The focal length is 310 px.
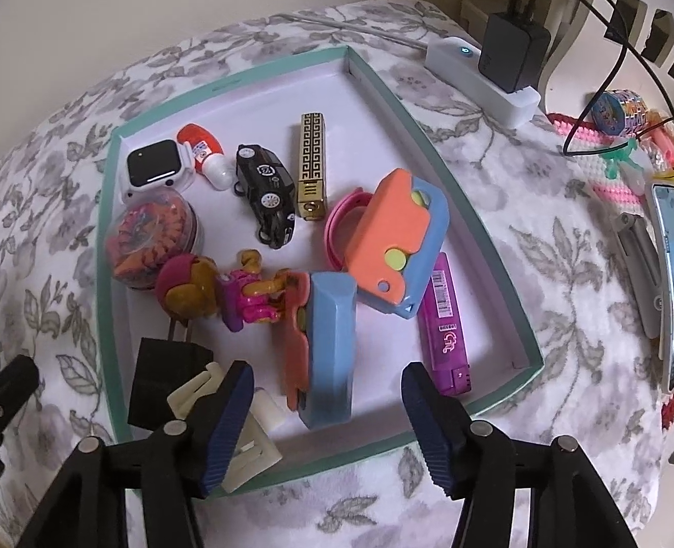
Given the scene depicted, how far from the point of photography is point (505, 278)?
0.150 meters

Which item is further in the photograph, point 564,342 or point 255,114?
point 255,114

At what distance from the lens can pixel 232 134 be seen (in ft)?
0.757

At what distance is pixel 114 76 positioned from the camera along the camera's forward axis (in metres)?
0.315

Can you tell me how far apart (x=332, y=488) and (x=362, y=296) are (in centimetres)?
10.7

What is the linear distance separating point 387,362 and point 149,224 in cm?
16.7

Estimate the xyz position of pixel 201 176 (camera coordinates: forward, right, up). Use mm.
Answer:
(215, -102, 75)

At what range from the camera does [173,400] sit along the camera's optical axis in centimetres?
11.6

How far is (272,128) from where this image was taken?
0.754 feet

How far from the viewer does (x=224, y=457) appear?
74 millimetres

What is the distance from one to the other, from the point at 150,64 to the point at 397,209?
0.419 meters

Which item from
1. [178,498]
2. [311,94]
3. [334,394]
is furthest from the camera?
[311,94]

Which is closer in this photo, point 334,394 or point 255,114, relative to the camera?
point 334,394

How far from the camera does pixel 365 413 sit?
15.4 cm

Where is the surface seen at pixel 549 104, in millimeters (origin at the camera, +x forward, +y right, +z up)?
(240, 226, 181)

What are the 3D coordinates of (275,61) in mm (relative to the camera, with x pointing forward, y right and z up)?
(228, -52, 188)

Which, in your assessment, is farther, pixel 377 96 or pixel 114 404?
pixel 377 96

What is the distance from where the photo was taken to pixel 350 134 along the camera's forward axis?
22.3cm

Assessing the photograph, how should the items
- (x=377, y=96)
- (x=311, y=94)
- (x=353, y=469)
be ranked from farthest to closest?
(x=311, y=94) > (x=377, y=96) > (x=353, y=469)

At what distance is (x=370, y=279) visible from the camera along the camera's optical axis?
0.442ft

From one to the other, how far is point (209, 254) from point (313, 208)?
2.91 inches

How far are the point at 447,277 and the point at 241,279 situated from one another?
11.0 cm
